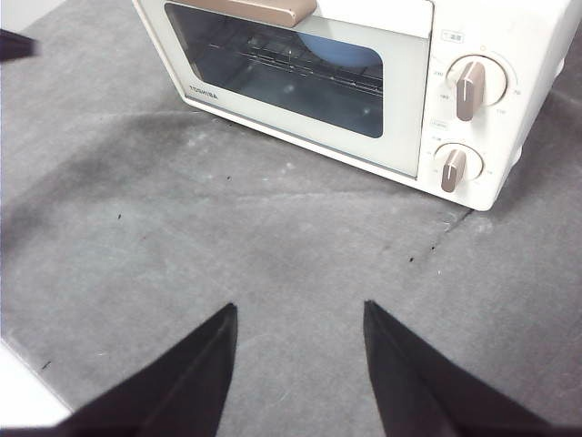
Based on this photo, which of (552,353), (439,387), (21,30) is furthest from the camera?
(21,30)

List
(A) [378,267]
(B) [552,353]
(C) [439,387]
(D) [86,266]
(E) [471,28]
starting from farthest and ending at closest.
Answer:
(D) [86,266] > (A) [378,267] > (B) [552,353] > (E) [471,28] > (C) [439,387]

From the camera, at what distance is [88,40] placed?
678 millimetres

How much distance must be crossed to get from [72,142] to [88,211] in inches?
5.15

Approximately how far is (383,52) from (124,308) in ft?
1.03

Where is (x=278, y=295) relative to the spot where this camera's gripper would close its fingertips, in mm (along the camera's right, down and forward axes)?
(-18, 40, 242)

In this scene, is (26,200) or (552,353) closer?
(552,353)

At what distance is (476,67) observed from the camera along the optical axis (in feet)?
0.79

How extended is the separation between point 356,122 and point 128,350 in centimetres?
28.2

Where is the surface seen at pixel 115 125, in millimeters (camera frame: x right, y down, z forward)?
(-239, -121, 540)

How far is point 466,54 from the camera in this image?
0.797ft

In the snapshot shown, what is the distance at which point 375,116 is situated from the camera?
33.7 centimetres

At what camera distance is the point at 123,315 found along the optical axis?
380mm

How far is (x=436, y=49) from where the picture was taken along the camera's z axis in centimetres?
25.3

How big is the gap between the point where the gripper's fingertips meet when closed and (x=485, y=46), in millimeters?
198

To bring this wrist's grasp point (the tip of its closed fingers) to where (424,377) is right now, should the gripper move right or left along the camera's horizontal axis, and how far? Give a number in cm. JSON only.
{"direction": "right", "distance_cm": 2.3}

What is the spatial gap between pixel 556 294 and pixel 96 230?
439 mm

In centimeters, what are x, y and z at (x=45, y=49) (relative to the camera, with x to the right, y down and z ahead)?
(-42.2, -28.0, 68.5)

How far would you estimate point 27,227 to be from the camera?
1.518 ft

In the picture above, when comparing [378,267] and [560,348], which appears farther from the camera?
[378,267]

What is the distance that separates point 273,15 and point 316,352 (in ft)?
0.83

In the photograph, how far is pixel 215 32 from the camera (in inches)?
15.57

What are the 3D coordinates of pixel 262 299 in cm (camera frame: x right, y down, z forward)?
(-3.2, 7.4, 36.6)

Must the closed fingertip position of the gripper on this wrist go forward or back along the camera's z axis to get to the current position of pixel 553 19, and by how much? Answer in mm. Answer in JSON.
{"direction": "forward", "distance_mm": 82}

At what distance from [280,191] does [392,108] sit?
156 millimetres

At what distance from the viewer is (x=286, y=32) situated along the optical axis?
327 mm

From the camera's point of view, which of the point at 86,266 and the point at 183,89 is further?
the point at 183,89
